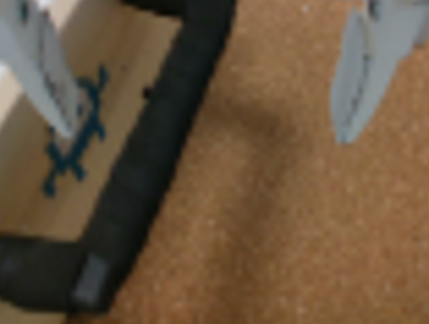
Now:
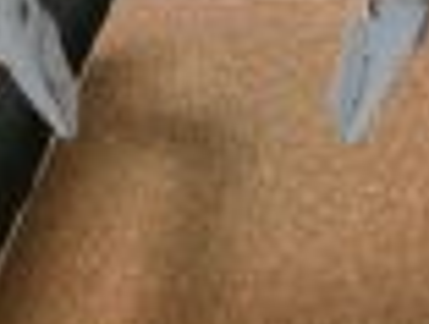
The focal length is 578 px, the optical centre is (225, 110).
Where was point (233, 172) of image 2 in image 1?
[292, 160]
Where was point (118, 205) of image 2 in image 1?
[200, 173]
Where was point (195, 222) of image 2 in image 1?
[258, 195]
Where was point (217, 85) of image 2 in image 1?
[286, 82]
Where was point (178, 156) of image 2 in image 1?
[250, 140]
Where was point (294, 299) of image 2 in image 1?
[326, 265]
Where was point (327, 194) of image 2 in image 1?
[363, 189]
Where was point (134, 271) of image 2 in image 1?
[208, 226]
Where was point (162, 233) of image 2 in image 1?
[232, 200]
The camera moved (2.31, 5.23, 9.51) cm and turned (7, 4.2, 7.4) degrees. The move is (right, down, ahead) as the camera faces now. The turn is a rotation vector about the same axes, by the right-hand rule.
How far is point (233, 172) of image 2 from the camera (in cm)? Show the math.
Match in image 1: (292, 160)
Lens distortion: small
With the camera's turn undone = (292, 160) rotated by (-7, -4.2, -7.4) degrees = (261, 225)
Parallax in y = 225 − 172 = 53 px
Pixels from centre = 225 − 110 = 115 px
Depth = (focal length × move down − pixels from centre × move ahead) / parallax = (578 × 5.23 − 115 × 9.51) / 53 = (3022.94 − 1093.65) / 53 = 1929.29 / 53 = 36.4 cm
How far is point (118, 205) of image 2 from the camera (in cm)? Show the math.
Match in image 1: (200, 173)
Lens distortion: small
With the camera's turn undone = (200, 173) rotated by (-7, -4.2, -7.4) degrees = (170, 252)
Parallax in x = 170 − 118 = 52 px
Pixels from centre = 170 − 225 = -55 px
Depth = (focal length × move right − pixels from centre × move ahead) / parallax = (578 × 2.31 − (-55) × 9.51) / 52 = (1335.18 − (-523.05)) / 52 = 1858.23 / 52 = 35.7 cm
